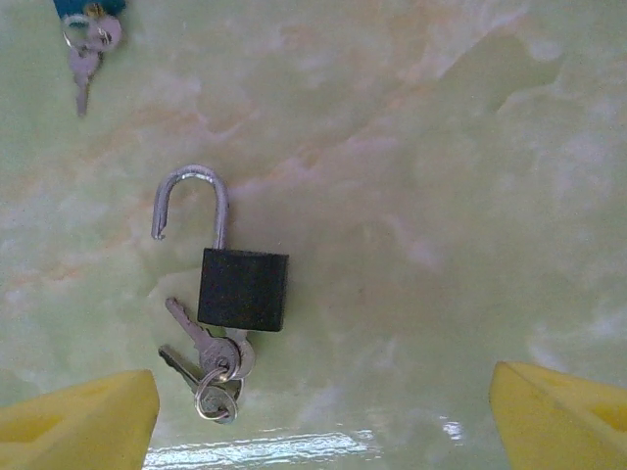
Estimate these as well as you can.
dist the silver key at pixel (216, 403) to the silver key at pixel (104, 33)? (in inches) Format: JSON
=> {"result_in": 6.1}
